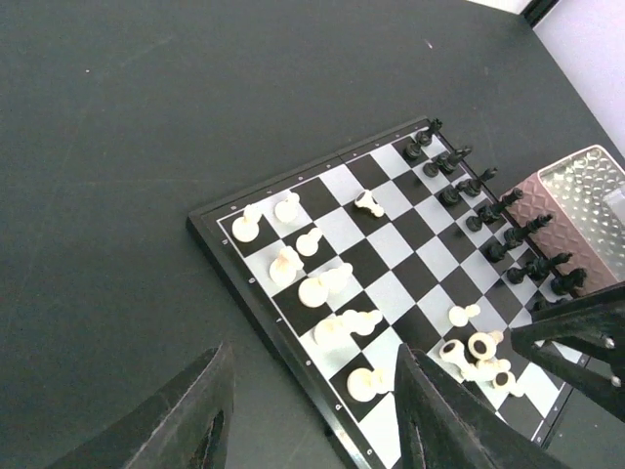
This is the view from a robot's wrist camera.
(1) What's the z-distance of the spot at [387, 413] from the camera? Use m. Number only.
Solution: 0.242
(2) Is the spot at [591, 64] or the spot at [11, 81] the nearer one?
Solution: spot at [11, 81]
(3) Let me know the depth of the spot at [484, 415]. Use m. Number only.
Solution: 0.060
(4) Which is nearest the camera out of the spot at [585, 26] and the spot at [319, 260]?
Solution: spot at [319, 260]
(5) Please report the distance between the lens and the spot at [297, 371]. Use m. Number only.
Solution: 0.234
